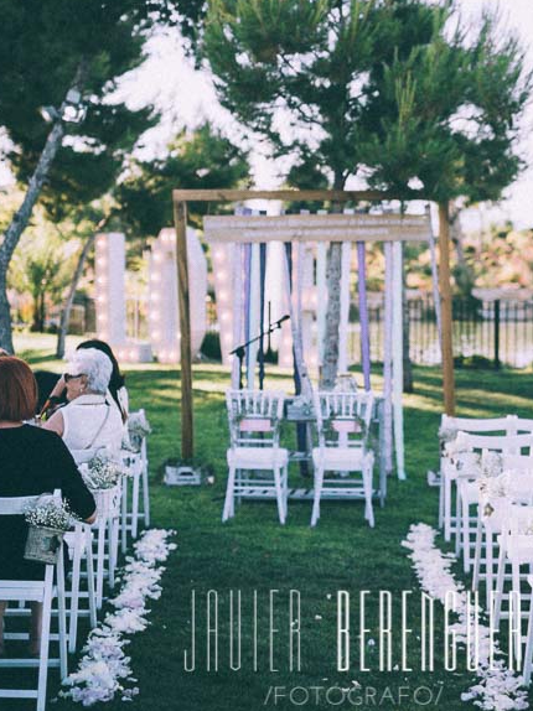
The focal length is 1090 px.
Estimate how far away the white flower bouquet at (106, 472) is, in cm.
576.6
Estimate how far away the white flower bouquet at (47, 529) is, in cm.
459.0
